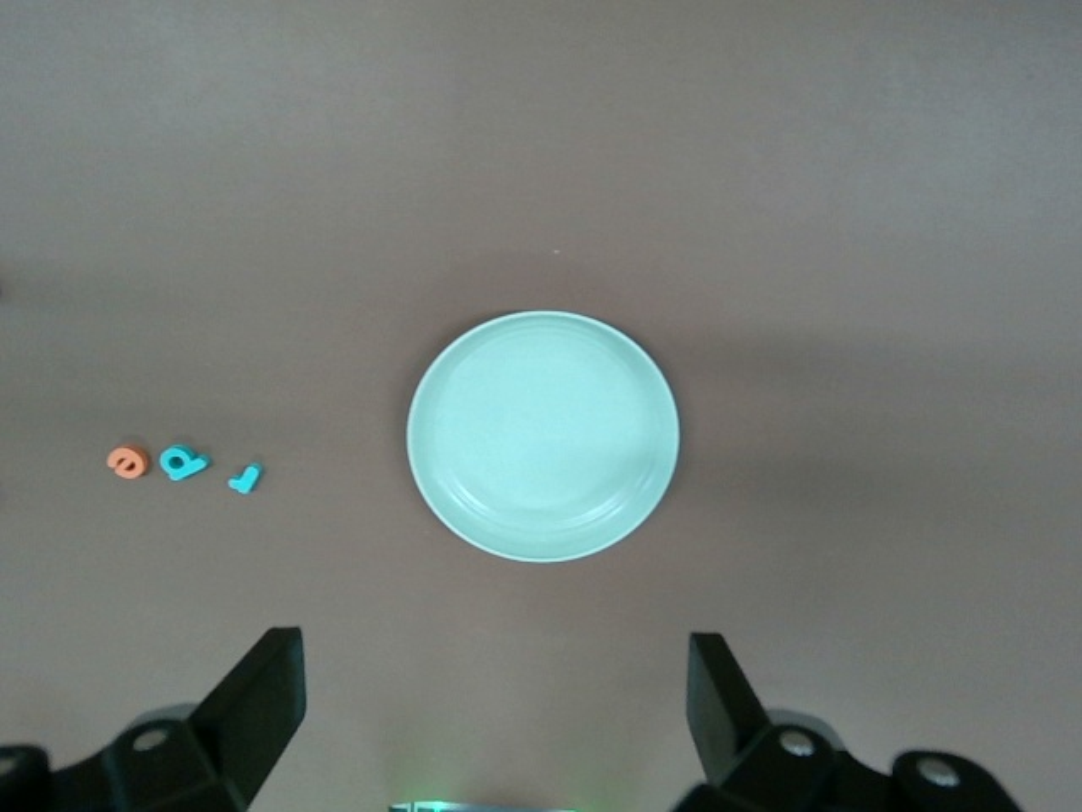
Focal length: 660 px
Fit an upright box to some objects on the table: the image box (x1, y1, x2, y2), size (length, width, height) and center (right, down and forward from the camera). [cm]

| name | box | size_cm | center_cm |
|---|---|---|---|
| turquoise plate | [407, 311, 680, 562] | [19.4, 18.9, 2.0] | [0.2, 2.6, 49.4] |

